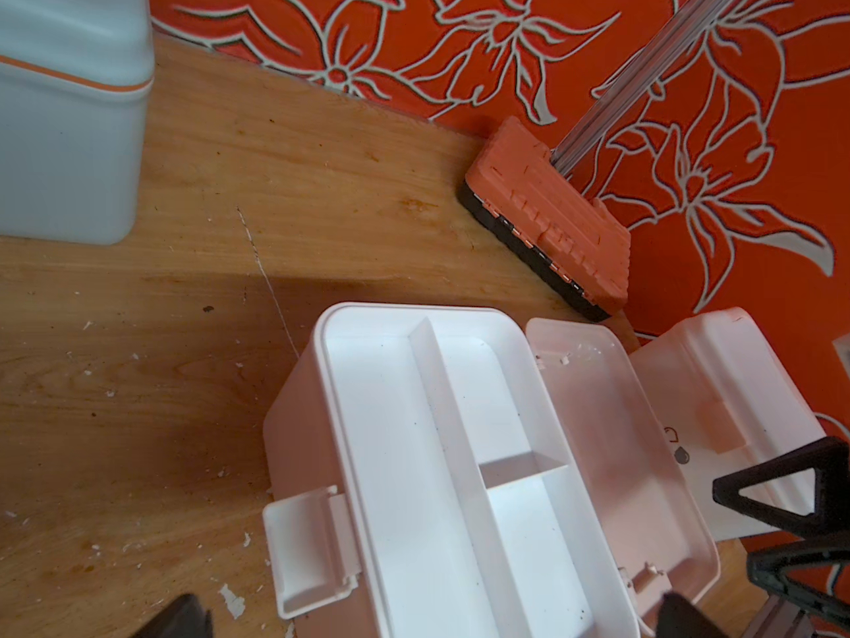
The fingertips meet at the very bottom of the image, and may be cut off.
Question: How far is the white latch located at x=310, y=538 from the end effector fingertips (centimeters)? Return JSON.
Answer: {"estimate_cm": 11.9}

